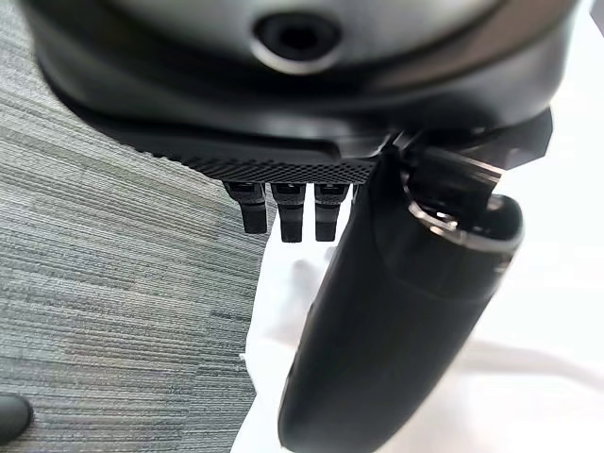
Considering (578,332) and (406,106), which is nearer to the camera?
(406,106)

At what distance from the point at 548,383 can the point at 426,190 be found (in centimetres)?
10.6

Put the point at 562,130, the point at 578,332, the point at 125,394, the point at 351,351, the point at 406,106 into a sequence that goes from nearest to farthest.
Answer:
1. the point at 406,106
2. the point at 351,351
3. the point at 578,332
4. the point at 562,130
5. the point at 125,394

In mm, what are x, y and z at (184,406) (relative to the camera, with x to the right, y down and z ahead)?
(-252, 325, 554)

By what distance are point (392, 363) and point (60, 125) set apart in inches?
31.25

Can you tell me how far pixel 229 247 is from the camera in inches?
27.16

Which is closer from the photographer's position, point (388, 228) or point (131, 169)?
point (388, 228)

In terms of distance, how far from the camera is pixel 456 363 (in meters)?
0.132

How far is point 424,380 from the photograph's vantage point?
0.077 m

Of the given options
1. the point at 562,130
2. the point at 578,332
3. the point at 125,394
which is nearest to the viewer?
the point at 578,332

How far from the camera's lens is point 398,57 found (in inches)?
1.73

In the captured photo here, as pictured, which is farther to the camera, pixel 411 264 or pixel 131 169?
pixel 131 169

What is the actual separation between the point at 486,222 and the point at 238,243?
68.1 cm

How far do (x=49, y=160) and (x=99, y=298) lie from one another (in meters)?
0.291

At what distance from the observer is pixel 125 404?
20.17 inches

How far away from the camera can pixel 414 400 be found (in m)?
0.082

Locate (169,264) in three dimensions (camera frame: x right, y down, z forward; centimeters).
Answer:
(-31.0, 5.7, 60.9)

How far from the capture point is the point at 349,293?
0.071 metres

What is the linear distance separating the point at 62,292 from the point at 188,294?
20.7 centimetres

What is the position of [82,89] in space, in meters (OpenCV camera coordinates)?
(-0.039, -0.025, 0.047)

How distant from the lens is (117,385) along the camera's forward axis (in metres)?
0.513

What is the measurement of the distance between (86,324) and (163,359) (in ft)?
0.485

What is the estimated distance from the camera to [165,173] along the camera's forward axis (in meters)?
0.667
